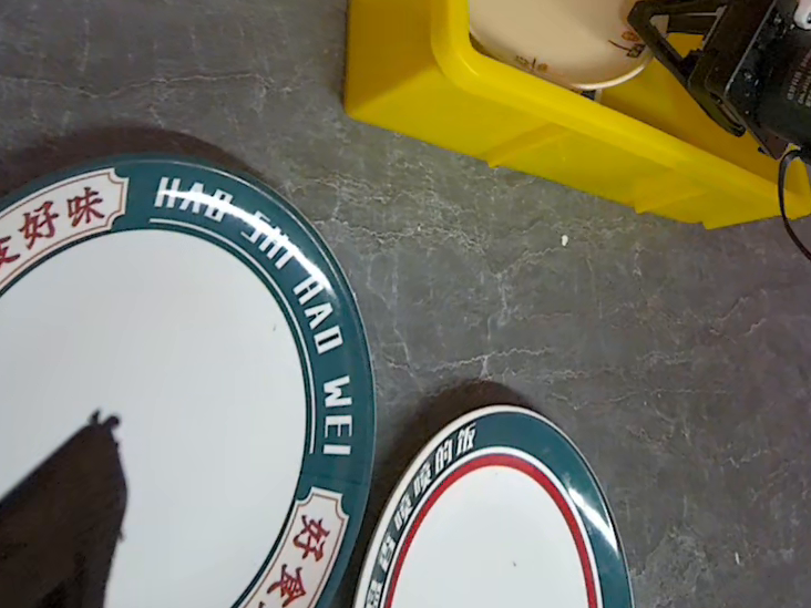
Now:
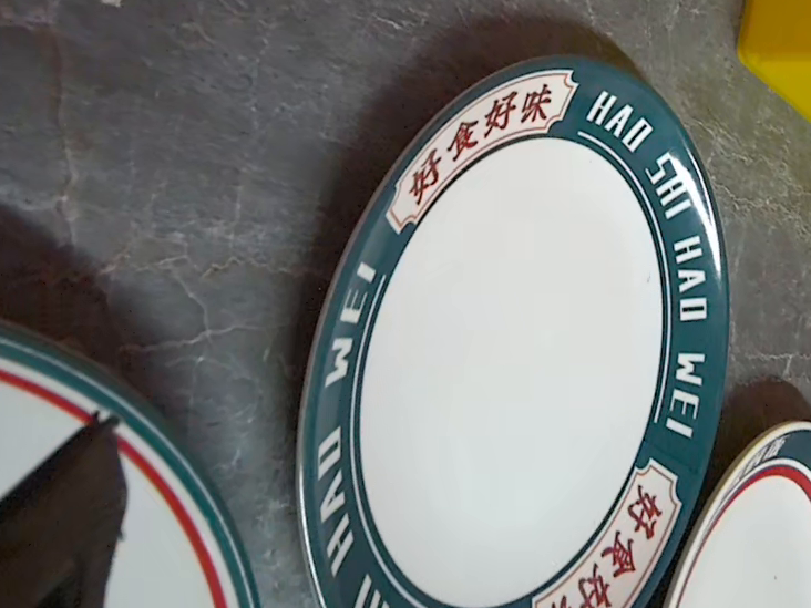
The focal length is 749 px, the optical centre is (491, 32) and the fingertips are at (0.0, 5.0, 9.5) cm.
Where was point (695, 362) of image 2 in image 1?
[341, 386]
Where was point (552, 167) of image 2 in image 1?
[130, 256]
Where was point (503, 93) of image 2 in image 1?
[33, 205]
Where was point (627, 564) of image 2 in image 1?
[297, 591]
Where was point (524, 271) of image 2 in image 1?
[115, 355]
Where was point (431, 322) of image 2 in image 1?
[1, 425]
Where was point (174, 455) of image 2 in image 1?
out of view
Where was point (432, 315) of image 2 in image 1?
[1, 418]
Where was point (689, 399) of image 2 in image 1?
[342, 420]
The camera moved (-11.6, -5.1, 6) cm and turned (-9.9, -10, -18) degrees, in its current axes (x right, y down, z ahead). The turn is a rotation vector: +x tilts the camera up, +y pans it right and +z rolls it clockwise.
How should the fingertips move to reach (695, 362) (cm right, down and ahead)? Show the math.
Match in image 1: (341, 386)
Lens distortion: small
Corrected for the turn = (341, 386) rotated by (9.9, 10, 18) degrees = (403, 195)
Shift in x = 403 - 695 = -292 px
Pixels from centre = 403 - 491 = -88 px
Depth = (focal length * move right - pixels from centre * move ahead) / shift = (749 * (-11.6) - (-88) * 6) / (-292) = (-8688.4 - (-528)) / (-292) = -8160.4 / (-292) = 27.9 cm
Right of the camera: about 7.6 cm
Down from the camera: about 11.5 cm
From the fingertips = (right, down, depth) - fingertips = (7.6, 11.5, 27.9) - (0.0, 5.0, 9.5) = (7.6, 6.5, 18.4) cm
Would closing now pinch that exact spot? no
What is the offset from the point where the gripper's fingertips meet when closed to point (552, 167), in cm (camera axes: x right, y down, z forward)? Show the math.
Match in image 1: (130, 256)
Lens distortion: small
Corrected for the turn = (130, 256) rotated by (9.9, 10, 18) degrees = (258, 21)
Shift in x = 258 - 552 = -294 px
Pixels from centre = 258 - 491 = -233 px
Depth = (focal length * move right - pixels from centre * move ahead) / shift = (749 * (-11.6) - (-233) * 6) / (-294) = (-8688.4 - (-1398)) / (-294) = -7290.4 / (-294) = 24.8 cm
Right of the camera: about 2.0 cm
Down from the camera: about 4.2 cm
From the fingertips = (right, down, depth) - fingertips = (2.0, 4.2, 24.8) - (0.0, 5.0, 9.5) = (2.0, -0.8, 15.3) cm
Would closing now pinch that exact spot? no
